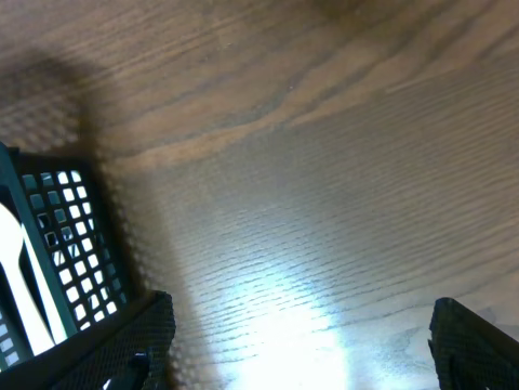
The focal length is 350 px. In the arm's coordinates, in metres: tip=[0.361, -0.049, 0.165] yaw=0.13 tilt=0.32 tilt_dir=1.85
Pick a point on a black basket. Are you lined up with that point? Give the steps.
Black basket: at (44, 187)
Going straight down, the gripper lands at: (312, 214)
Gap right in the picture ≈ -0.165 m
Gap up in the picture ≈ 0.025 m
Picture right, in the arm's axes = (cos(yaw), sin(yaw)) = (cos(0.13), sin(0.13)) = (0.992, 0.130)
Picture up, in the arm's axes = (-sin(yaw), cos(yaw)) = (-0.130, 0.992)
Move = gap right * picture right + gap up * picture up = -0.165 * (0.992, 0.130) + 0.025 * (-0.130, 0.992) = (-0.167, 0.003) m
Goal = tip + move = (0.361, -0.049) + (-0.167, 0.003) = (0.194, -0.046) m
Length of the move = sqrt((-0.167)^2 + 0.003^2) = 0.167 m
Lined up (within 0.02 m)? 0.167 >= 0.02, so no
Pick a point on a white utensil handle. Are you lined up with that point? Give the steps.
White utensil handle: at (35, 325)
Going straight down, the gripper lands at: (312, 214)
Gap right in the picture ≈ -0.225 m
Gap up in the picture ≈ -0.093 m
Picture right, in the arm's axes = (cos(yaw), sin(yaw)) = (cos(0.13), sin(0.13)) = (0.992, 0.130)
Picture up, in the arm's axes = (-sin(yaw), cos(yaw)) = (-0.130, 0.992)
Move = gap right * picture right + gap up * picture up = -0.225 * (0.992, 0.130) + (-0.093) * (-0.130, 0.992) = (-0.211, -0.122) m
Goal = tip + move = (0.361, -0.049) + (-0.211, -0.122) = (0.150, -0.171) m
Length of the move = sqrt((-0.211)^2 + (-0.122)^2) = 0.244 m
Lined up (within 0.02 m)? 0.244 >= 0.02, so no
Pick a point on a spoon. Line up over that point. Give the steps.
Spoon: at (1, 225)
Going straight down, the gripper lands at: (312, 214)
Gap right in the picture ≈ -0.242 m
Gap up in the picture ≈ -0.011 m
Picture right, in the arm's axes = (cos(yaw), sin(yaw)) = (cos(0.13), sin(0.13)) = (0.992, 0.130)
Picture up, in the arm's axes = (-sin(yaw), cos(yaw)) = (-0.130, 0.992)
Move = gap right * picture right + gap up * picture up = -0.242 * (0.992, 0.130) + (-0.011) * (-0.130, 0.992) = (-0.239, -0.042) m
Goal = tip + move = (0.361, -0.049) + (-0.239, -0.042) = (0.122, -0.091) m
Length of the move = sqrt((-0.239)^2 + (-0.042)^2) = 0.243 m
Already lined up (within 0.02 m)? 0.243 >= 0.02, so no
